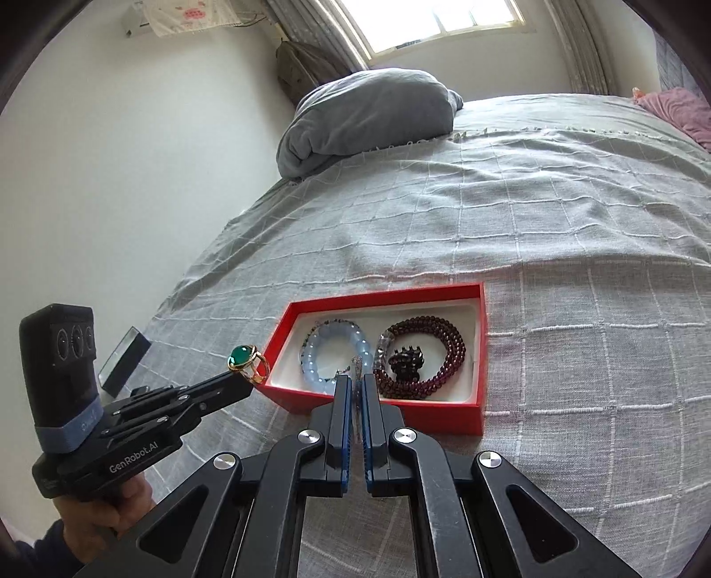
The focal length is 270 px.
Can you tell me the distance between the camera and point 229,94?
1248mm

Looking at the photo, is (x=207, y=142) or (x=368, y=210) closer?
(x=368, y=210)

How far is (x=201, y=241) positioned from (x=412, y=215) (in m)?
1.323

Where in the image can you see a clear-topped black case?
[125,365]

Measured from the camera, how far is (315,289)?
14.45 inches

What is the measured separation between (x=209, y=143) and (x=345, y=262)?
5.028ft

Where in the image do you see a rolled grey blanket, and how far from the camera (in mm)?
(369,120), 608 mm

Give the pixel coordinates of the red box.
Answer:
(481, 356)

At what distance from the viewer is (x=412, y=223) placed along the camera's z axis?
1.200 feet

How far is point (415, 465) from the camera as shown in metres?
0.068

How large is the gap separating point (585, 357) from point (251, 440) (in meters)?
0.307

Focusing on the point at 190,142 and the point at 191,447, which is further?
the point at 190,142

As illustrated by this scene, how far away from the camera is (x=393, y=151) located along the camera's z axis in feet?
2.059

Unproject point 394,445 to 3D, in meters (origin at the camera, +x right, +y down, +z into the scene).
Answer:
(0.011, 0.040, 0.077)

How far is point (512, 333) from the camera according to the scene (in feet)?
0.656

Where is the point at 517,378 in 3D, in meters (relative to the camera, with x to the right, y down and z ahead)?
(0.118, 0.048, 0.174)

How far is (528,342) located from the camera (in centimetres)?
18.7

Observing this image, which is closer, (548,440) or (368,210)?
(548,440)

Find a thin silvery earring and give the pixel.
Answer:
(357, 367)

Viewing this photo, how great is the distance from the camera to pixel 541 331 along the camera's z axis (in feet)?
0.604

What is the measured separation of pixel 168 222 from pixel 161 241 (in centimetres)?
10.4
